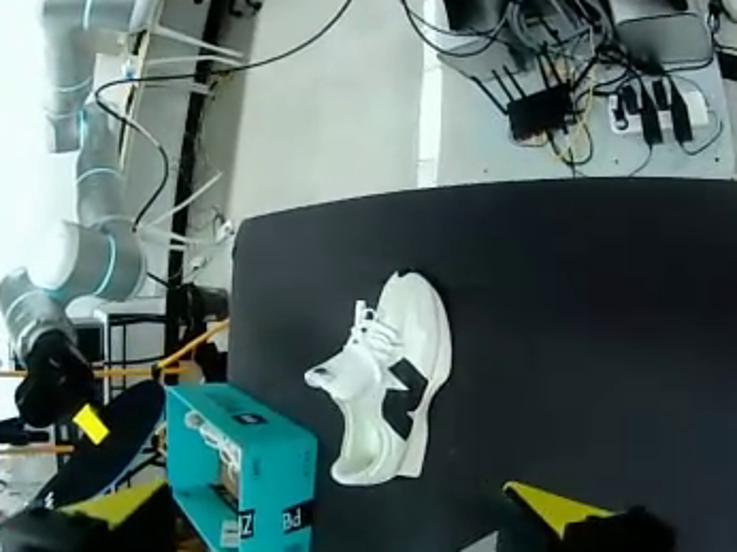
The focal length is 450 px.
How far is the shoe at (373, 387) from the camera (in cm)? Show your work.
Actual size ≈ 28.4 cm
Edge pixels: (345, 484), (406, 273)
Size in the image = sqrt((406 - 345)^2 + (484 - 273)^2) = 220 px
Depth = focal length * actual size / size in the image = 450 * 28.4 / 220 = 58.1 cm
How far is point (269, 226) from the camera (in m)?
0.939
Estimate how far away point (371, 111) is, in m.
1.777
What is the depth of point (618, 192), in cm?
38.5
